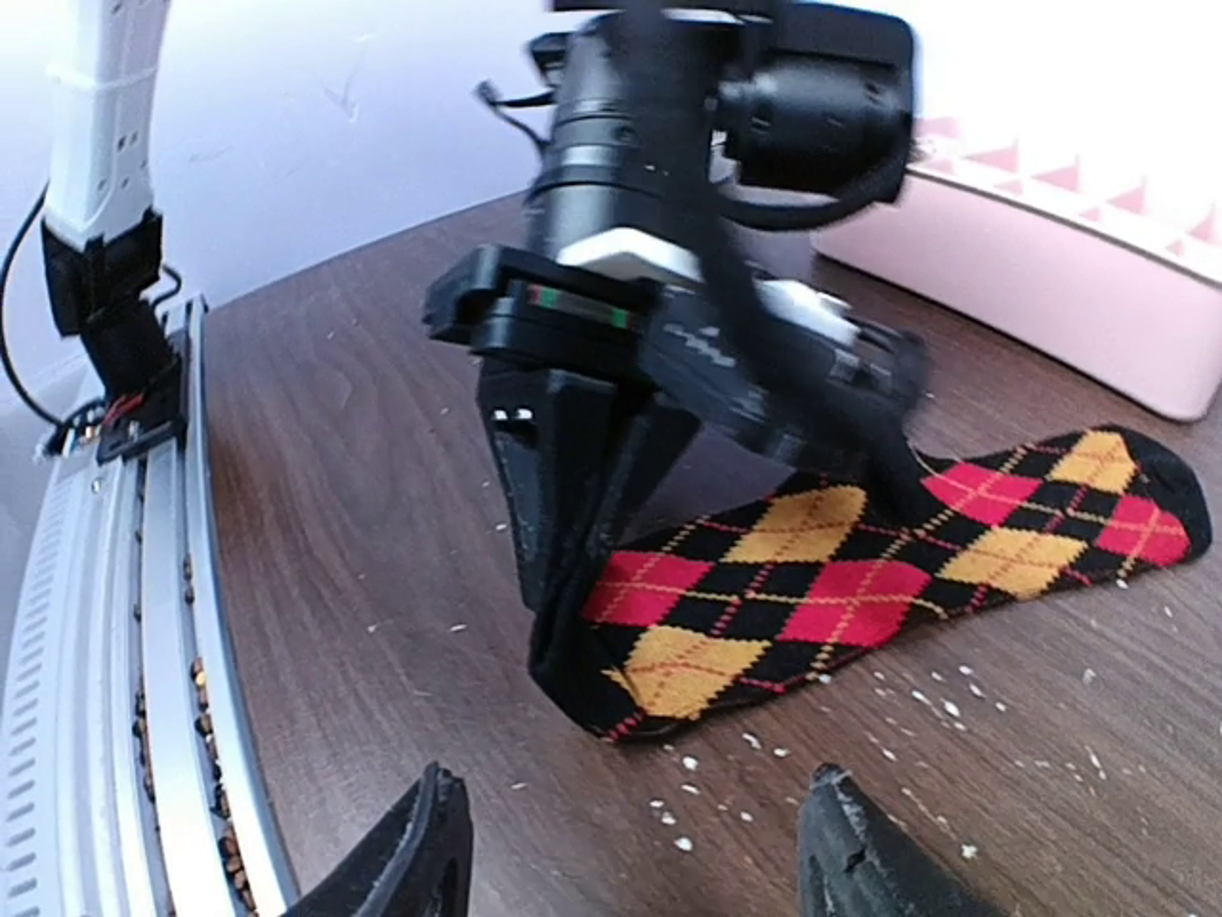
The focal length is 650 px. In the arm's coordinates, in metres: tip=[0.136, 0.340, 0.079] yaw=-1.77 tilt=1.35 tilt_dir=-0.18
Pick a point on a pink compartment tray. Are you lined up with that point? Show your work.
Pink compartment tray: pixel (1083, 258)
Where the gripper would land if lowered vertically: (666, 904)
Gap right in the image: about 0.225 m
Gap up in the image: about 0.214 m
Image right, in the arm's axes = (cos(yaw), sin(yaw)) = (cos(-1.77), sin(-1.77)) = (-0.198, -0.980)
Image up, in the arm's axes = (-sin(yaw), cos(yaw)) = (0.980, -0.198)
Move = gap right * image right + gap up * image up = 0.225 * (-0.198, -0.980) + 0.214 * (0.980, -0.198) = (0.165, -0.263) m
Goal = tip + move = (0.136, 0.340) + (0.165, -0.263) = (0.301, 0.077) m
Distance to move = sqrt(0.165^2 + (-0.263)^2) = 0.310 m
Lined up (within 0.02 m)? 0.310 >= 0.02, so no
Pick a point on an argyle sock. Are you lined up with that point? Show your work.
Argyle sock: pixel (728, 610)
Where the gripper would land if lowered vertically: (666, 904)
Gap right in the image: about 0.025 m
Gap up in the image: about 0.091 m
Image right, in the arm's axes = (cos(yaw), sin(yaw)) = (cos(-1.77), sin(-1.77)) = (-0.198, -0.980)
Image up, in the arm's axes = (-sin(yaw), cos(yaw)) = (0.980, -0.198)
Move = gap right * image right + gap up * image up = 0.025 * (-0.198, -0.980) + 0.091 * (0.980, -0.198) = (0.084, -0.043) m
Goal = tip + move = (0.136, 0.340) + (0.084, -0.043) = (0.220, 0.297) m
Distance to move = sqrt(0.084^2 + (-0.043)^2) = 0.094 m
Lined up (within 0.02 m)? 0.094 >= 0.02, so no
